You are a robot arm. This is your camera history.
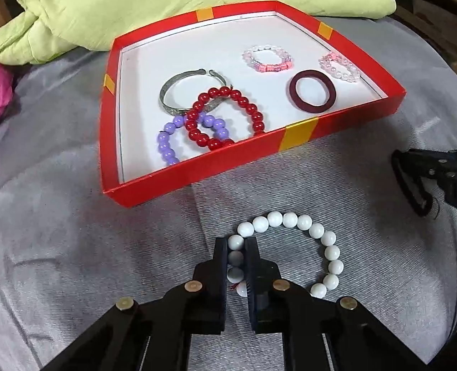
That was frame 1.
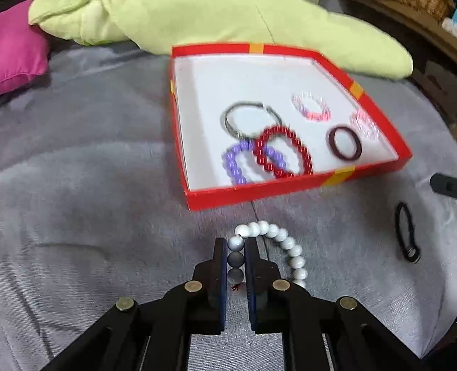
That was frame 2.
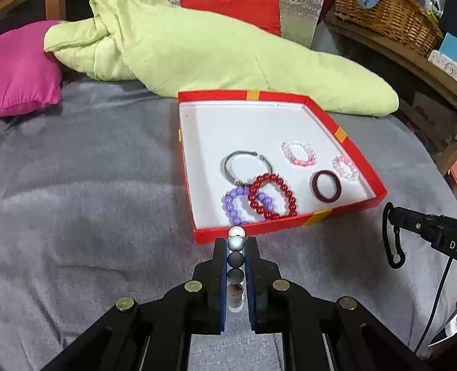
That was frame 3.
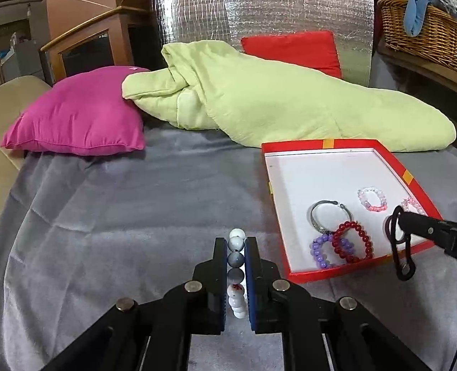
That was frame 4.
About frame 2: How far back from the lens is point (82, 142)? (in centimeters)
Depth: 20.4 centimetres.

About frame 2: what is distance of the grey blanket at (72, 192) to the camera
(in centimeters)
Roughly 17.1 centimetres.

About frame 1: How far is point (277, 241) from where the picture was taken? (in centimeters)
Point (277, 241) sits about 12.8 centimetres away.

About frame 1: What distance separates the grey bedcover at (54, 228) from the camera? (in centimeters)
It's about 14.4 centimetres away.

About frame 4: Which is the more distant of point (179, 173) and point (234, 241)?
Point (179, 173) is the more distant one.

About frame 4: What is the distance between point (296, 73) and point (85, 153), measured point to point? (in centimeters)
50.1 centimetres

